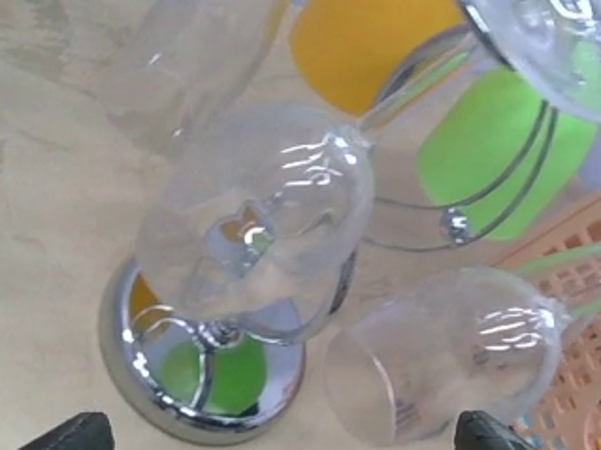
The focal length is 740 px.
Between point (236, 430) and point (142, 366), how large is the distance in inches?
2.88

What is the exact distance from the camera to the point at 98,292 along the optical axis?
1.546 feet

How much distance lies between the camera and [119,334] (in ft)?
1.465

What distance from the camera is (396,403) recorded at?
0.298m

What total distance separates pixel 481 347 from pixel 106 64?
1.328ft

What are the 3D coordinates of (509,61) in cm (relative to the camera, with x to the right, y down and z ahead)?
(4.8, -3.7, 17.2)

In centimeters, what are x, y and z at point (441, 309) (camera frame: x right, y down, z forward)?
(5.7, 3.4, 29.2)

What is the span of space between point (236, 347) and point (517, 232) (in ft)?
0.657

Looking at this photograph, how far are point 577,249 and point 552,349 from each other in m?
0.133

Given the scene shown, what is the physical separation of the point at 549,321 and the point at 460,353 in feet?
0.118

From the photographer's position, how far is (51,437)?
0.406ft

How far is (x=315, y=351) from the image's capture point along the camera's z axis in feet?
1.801

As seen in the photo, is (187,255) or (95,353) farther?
(95,353)

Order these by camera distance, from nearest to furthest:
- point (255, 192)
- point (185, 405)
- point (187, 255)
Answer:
1. point (255, 192)
2. point (187, 255)
3. point (185, 405)

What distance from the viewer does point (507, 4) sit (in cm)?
18.4

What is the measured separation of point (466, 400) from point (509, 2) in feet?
0.527

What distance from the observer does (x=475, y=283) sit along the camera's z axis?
0.291 meters

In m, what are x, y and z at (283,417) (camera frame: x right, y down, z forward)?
(-0.012, 0.134, 0.500)

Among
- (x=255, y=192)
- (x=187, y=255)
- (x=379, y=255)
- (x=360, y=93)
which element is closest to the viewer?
(x=255, y=192)

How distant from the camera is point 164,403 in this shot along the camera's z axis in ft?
1.439

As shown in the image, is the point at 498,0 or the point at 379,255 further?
the point at 379,255

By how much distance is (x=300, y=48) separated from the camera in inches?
16.38

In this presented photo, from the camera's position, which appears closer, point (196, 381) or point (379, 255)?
point (196, 381)
